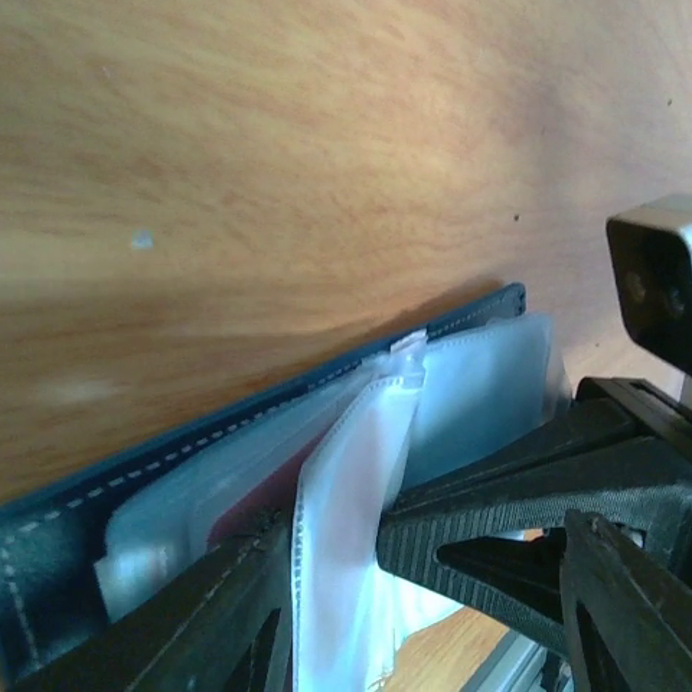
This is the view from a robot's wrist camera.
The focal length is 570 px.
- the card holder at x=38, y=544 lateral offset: left by 5.5 cm
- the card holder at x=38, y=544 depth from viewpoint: 7.8 cm
